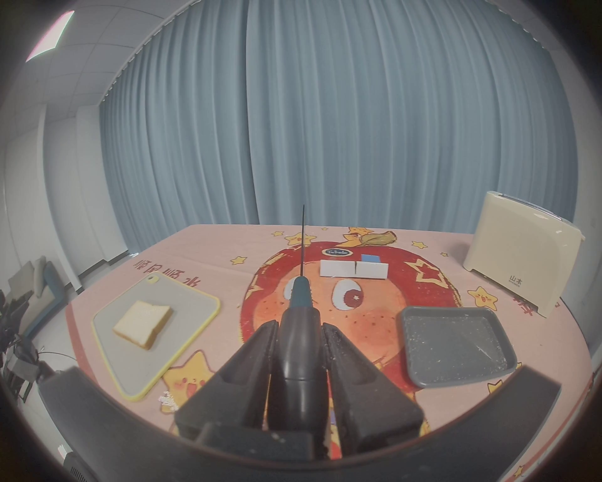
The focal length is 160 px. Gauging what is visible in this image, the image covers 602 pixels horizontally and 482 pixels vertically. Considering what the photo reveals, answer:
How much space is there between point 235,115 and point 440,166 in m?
1.263

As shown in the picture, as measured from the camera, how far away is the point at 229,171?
3.315ft

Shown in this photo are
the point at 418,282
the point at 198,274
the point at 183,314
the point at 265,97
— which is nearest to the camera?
the point at 183,314

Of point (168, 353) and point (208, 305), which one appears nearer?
point (168, 353)

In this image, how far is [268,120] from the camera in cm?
83.3

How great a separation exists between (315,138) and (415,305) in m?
0.912

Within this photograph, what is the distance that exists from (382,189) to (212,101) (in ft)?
4.051

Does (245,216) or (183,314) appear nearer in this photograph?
(183,314)

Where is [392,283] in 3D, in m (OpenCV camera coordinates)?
(0.153, 0.072, 0.246)

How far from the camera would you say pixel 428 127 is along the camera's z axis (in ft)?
2.002

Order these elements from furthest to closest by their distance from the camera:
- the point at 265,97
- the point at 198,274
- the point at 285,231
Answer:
the point at 265,97, the point at 285,231, the point at 198,274

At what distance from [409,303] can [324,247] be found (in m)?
0.219

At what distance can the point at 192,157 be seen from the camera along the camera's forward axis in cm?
107.2

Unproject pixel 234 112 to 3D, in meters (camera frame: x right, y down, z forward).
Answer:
(-0.404, -0.798, 0.808)

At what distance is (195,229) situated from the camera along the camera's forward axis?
1.921 ft

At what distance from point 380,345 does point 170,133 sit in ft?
5.871

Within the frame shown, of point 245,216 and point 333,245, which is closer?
point 333,245

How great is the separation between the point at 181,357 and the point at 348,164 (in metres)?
0.984

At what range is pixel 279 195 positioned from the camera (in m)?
1.014

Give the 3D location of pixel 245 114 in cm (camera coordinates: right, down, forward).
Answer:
(-34.2, -78.8, 83.0)

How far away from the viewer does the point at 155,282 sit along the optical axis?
27.5 centimetres

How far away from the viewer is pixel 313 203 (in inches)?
39.07

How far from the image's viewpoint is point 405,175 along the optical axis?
782 mm
